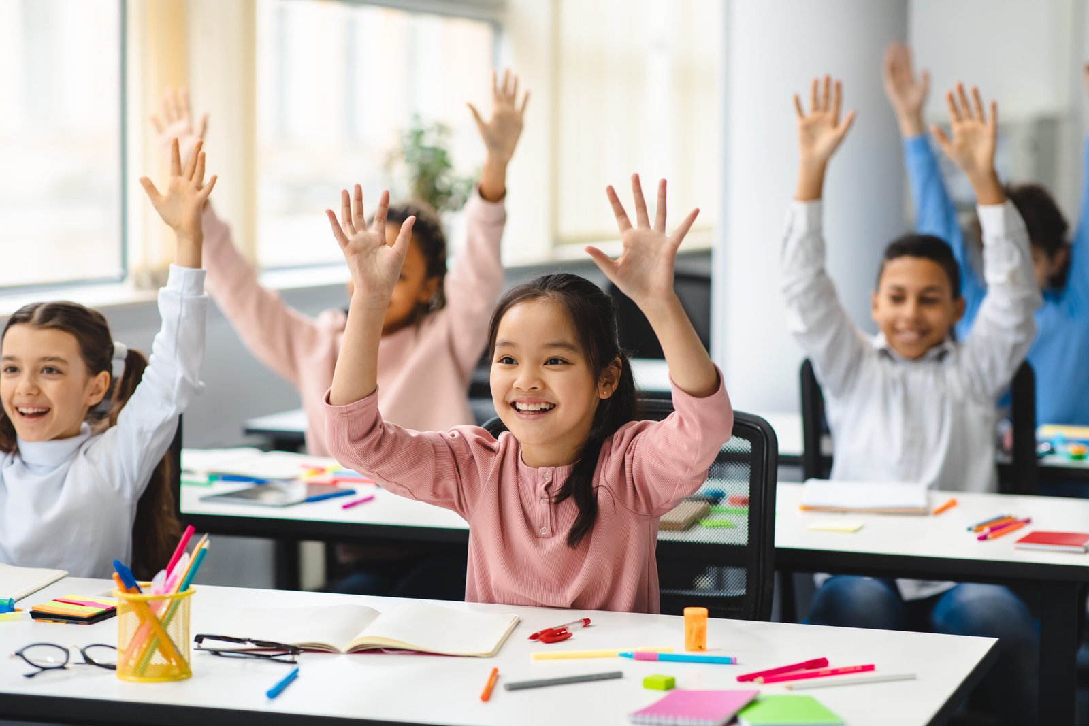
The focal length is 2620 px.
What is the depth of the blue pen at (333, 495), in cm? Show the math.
Edge pixels: (304, 500), (355, 490)
True span parallel to the image plane ≈ 8.5 cm
Span in the image = √((355 - 304)² + (500 - 490)²) = 52 px
Depth = focal length × true span / span in the image = 2620 × 8.5 / 52 = 428.3 cm
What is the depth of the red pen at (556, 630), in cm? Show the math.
Edge pixels: (528, 639), (591, 622)
True span parallel to the image plane ≈ 8.2 cm
Span in the image = √((591 - 528)² + (639 - 622)²) = 65 px
Depth = focal length × true span / span in the image = 2620 × 8.2 / 65 = 330.5 cm
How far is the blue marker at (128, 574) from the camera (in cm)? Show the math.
Edge pixels: (117, 559), (135, 593)
True span parallel to the image plane ≈ 4.6 cm
Span in the image = √((135 - 117)² + (593 - 559)²) = 38 px
Depth = focal length × true span / span in the image = 2620 × 4.6 / 38 = 317.2 cm
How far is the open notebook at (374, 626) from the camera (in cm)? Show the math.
Edge pixels: (230, 624), (512, 631)
True span parallel to the image plane ≈ 35.4 cm
Span in the image = √((512 - 230)² + (631 - 624)²) = 282 px
Depth = focal length × true span / span in the image = 2620 × 35.4 / 282 = 328.9 cm
